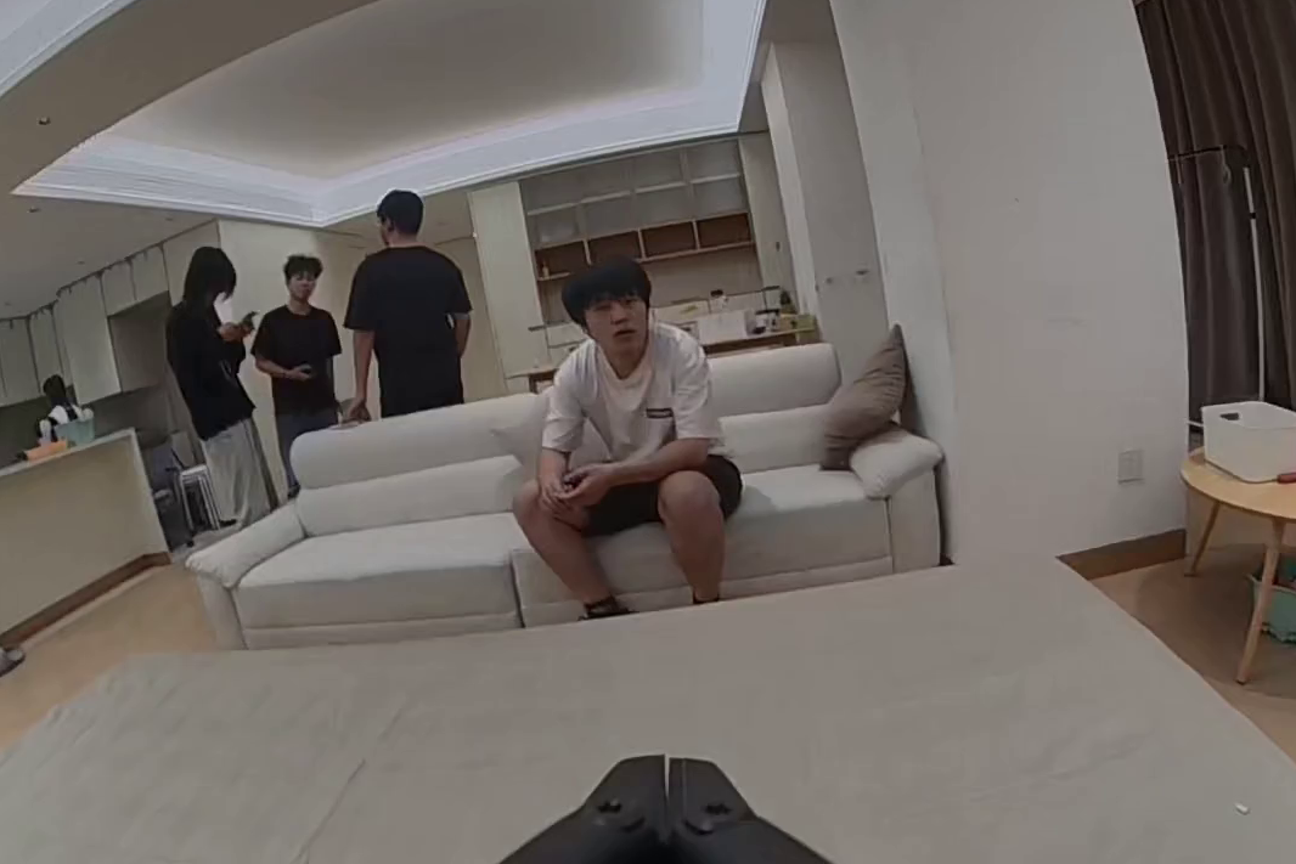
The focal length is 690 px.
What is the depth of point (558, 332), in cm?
600.5
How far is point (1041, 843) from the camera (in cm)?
50.8
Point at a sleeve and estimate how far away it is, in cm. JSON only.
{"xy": [696, 394], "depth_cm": 181.8}
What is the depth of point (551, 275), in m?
5.880
